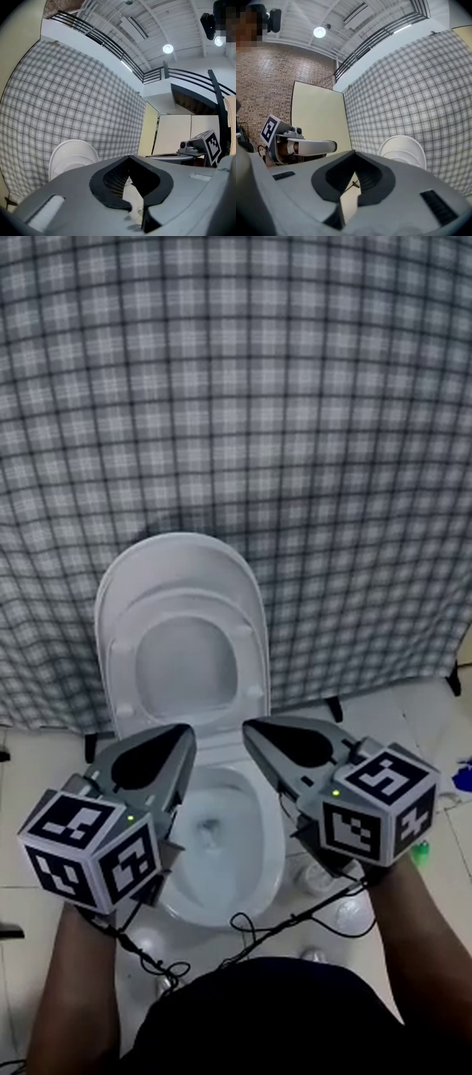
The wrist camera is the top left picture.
Work out how far the spot at (175, 89) is from the camera's viewpoint.
(A) 256 cm
(B) 168 cm
(B) 168 cm
Which one is closer up, the spot at (106, 58) or the spot at (135, 84)?
(A) the spot at (106, 58)
(B) the spot at (135, 84)
(A) the spot at (106, 58)
Range to the spot at (167, 145)?
(A) 888 cm
(B) 487 cm
(C) 146 cm
(D) 267 cm
(C) 146 cm
Give the depth of the spot at (109, 153) relative to the camera.
(A) 42 cm
(B) 80 cm
(B) 80 cm
